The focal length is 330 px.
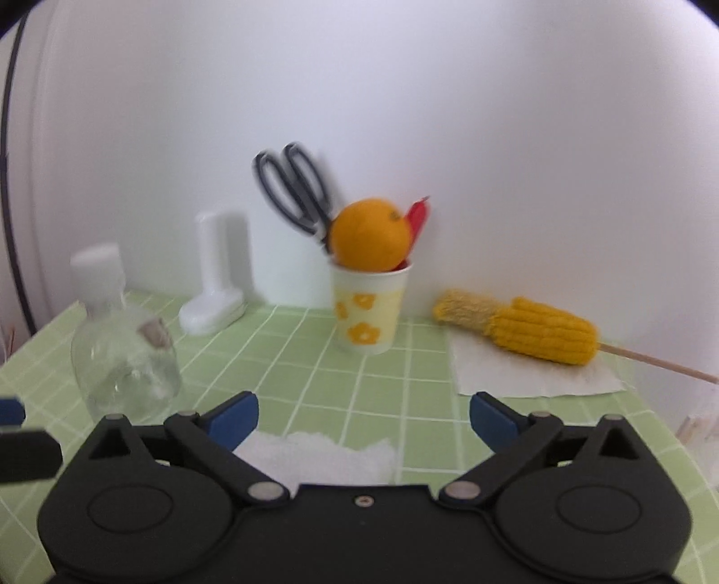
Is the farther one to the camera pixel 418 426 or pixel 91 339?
pixel 418 426

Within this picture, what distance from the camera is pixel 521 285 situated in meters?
0.328

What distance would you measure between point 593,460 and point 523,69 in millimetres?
338

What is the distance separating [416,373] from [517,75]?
0.300 meters

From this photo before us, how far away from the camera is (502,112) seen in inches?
10.20

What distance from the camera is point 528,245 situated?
31.0 centimetres

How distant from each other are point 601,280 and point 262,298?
396 mm

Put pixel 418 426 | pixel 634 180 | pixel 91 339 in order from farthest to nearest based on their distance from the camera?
pixel 634 180, pixel 418 426, pixel 91 339

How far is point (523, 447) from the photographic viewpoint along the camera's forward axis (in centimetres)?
6.8

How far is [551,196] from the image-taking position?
11.21 inches

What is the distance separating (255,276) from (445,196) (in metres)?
0.226

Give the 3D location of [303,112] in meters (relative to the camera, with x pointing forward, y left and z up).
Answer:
(0.286, 0.063, 0.198)

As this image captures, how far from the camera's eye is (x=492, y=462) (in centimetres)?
6.3

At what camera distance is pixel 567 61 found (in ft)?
0.717

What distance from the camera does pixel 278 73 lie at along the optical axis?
0.270 meters

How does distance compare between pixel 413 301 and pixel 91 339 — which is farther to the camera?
pixel 413 301

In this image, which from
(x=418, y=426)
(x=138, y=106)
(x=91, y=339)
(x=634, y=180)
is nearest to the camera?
(x=91, y=339)

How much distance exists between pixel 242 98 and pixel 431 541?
1.259 feet

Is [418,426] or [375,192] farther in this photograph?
[375,192]

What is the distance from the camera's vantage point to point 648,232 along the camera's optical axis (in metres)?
0.274

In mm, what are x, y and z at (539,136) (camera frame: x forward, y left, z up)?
(262, -168, 171)

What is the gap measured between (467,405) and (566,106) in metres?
0.301

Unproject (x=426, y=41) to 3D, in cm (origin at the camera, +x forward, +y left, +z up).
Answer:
(23.9, -5.8, 25.9)
